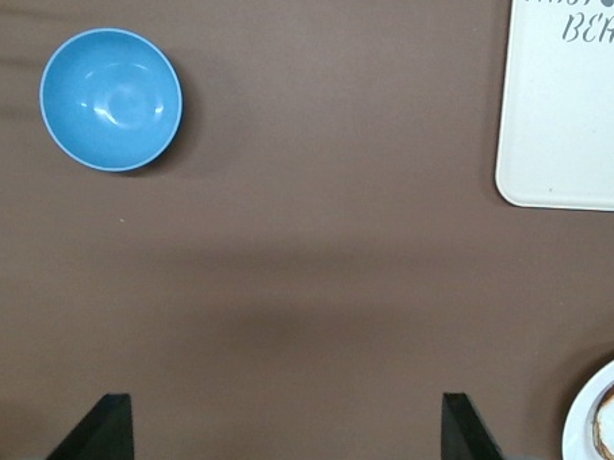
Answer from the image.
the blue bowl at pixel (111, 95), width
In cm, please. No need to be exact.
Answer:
14
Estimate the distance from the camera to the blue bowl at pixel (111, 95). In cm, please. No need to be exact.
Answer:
53
